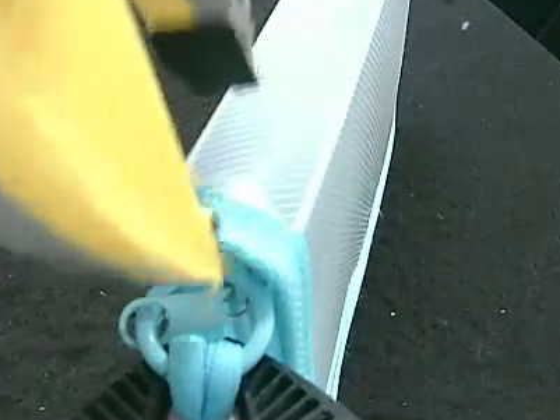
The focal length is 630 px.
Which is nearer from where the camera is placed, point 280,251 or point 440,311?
point 280,251

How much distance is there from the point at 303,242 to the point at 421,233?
17.0 cm

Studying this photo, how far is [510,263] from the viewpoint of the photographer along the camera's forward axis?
28.9 centimetres

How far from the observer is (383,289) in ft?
0.839

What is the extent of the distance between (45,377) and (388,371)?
121 mm

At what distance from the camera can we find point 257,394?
0.108m

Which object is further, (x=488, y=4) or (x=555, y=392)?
(x=488, y=4)

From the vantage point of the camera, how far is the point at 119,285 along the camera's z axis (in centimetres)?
21.6

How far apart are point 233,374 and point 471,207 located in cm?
22.1

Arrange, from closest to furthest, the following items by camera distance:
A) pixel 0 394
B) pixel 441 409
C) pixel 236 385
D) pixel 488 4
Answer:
1. pixel 236 385
2. pixel 0 394
3. pixel 441 409
4. pixel 488 4

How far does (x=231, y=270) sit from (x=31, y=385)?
10.7cm

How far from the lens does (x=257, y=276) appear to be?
0.114 metres

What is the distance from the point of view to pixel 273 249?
114 mm

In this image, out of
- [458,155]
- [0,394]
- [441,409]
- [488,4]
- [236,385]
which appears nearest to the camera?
[236,385]

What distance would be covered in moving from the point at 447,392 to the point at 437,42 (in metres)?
0.220

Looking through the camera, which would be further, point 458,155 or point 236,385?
point 458,155

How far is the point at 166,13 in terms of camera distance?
10.8cm

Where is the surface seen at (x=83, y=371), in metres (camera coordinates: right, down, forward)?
(-0.062, 0.051, 0.194)

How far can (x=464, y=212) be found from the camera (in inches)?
11.79

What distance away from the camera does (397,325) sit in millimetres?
248

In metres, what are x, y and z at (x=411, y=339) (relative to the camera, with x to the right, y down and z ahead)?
(0.051, 0.051, 0.246)

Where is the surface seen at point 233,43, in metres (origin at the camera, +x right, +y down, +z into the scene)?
(-0.008, -0.030, 0.115)

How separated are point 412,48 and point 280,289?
0.931 ft
